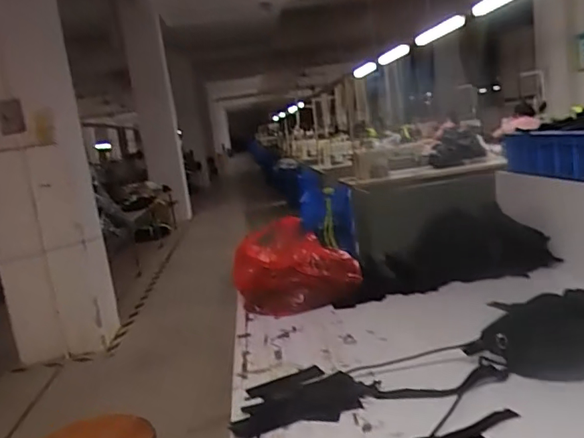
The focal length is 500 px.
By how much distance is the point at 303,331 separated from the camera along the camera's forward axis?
1.190m

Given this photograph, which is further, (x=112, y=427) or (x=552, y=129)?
(x=552, y=129)

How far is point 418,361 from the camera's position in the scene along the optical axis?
91.9 cm

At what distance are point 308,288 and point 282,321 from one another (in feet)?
0.376

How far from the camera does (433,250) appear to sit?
1483 mm

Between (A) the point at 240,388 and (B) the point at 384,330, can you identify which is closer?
(A) the point at 240,388

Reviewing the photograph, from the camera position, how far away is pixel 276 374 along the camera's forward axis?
100.1 centimetres

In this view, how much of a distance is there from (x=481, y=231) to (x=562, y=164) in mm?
280

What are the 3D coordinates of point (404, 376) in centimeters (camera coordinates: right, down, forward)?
(20.4, 28.4, 91.0)

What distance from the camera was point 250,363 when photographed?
1057 mm

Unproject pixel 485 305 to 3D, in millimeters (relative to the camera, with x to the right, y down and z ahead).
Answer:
(460, 206, 1196)

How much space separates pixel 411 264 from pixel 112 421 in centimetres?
88.7

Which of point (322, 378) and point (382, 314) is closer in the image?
point (322, 378)

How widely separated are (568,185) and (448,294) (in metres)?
0.409

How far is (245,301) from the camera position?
1379 mm

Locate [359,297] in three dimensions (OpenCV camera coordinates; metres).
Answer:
(0.178, 0.208, 1.333)

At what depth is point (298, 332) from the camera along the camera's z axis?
1186 millimetres

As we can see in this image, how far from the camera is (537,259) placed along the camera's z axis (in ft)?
4.582

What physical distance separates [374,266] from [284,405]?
23.72 inches

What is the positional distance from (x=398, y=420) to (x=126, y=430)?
0.735 m

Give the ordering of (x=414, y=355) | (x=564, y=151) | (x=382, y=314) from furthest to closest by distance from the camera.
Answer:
1. (x=564, y=151)
2. (x=382, y=314)
3. (x=414, y=355)

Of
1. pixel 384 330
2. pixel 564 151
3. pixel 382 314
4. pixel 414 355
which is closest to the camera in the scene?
pixel 414 355

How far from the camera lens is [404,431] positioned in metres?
0.743
